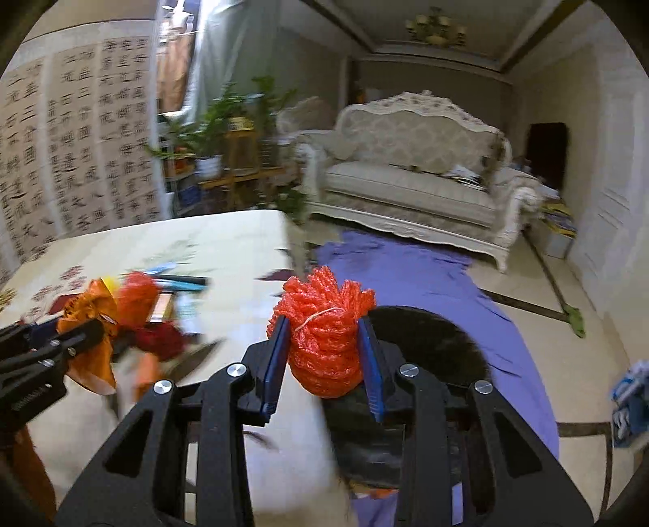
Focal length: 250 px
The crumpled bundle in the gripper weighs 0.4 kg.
Q1. Estimate how far the purple sheet at (426,276) lies from the black trash bag at (426,337) in the physical scene. Use metres. Roughly is fine. Answer in a sentence.
A1. As the crow flies, the black trash bag at (426,337) to the purple sheet at (426,276) is 1.1 metres.

Q2. Which one's further back, pixel (273,123) or pixel (320,234)? Answer in a sentence.
A2. Checking pixel (273,123) against pixel (320,234), the farther from the camera turns out to be pixel (320,234).

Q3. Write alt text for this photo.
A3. A black gripper holds a crumpled red-orange bundle beside a cluttered table in a living room with an ornate sofa.

Q4. Which is nearest the camera out of pixel (327,50) and the black trash bag at (426,337)? Answer in a sentence.
A4. Of the black trash bag at (426,337) and pixel (327,50), the one nearer the lens is the black trash bag at (426,337).

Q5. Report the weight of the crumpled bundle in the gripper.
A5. 0.4 kg

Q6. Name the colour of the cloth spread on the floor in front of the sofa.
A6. Purple

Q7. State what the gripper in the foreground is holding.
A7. It is holding a crumpled, shiny red-orange bundle tied with a thin band.

